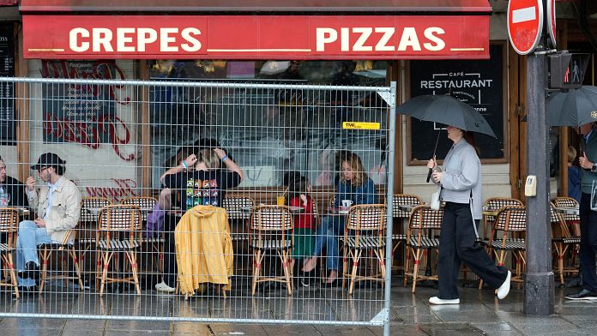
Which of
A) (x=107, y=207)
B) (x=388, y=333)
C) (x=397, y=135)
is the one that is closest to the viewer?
(x=388, y=333)

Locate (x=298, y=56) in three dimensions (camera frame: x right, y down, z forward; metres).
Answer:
(0.00, -1.13, 18.64)

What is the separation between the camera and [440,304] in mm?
18406

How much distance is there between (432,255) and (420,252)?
1.62 metres

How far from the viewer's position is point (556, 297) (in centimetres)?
1930

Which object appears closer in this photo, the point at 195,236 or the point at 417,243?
the point at 195,236

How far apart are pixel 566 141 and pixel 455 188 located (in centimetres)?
520

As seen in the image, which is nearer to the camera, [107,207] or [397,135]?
[107,207]

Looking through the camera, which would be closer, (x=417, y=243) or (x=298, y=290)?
(x=298, y=290)

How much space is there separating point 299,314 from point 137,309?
1.42 m

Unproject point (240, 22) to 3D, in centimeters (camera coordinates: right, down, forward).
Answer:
(-59, -147, 1864)

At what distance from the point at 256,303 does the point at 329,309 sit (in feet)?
5.45

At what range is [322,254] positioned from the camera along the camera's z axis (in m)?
15.4

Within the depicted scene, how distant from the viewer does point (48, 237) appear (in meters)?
17.0

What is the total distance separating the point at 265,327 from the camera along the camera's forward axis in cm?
1623

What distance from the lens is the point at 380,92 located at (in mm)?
13742

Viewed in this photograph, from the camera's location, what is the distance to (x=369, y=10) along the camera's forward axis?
1870 cm

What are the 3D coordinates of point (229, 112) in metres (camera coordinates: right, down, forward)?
(-0.62, -0.50, 16.67)

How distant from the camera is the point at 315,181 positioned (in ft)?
50.5

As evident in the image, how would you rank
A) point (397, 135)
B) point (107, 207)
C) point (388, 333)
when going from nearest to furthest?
1. point (388, 333)
2. point (107, 207)
3. point (397, 135)

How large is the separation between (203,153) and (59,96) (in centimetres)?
294

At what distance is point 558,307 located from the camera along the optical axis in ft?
59.6

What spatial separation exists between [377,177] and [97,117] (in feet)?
17.4
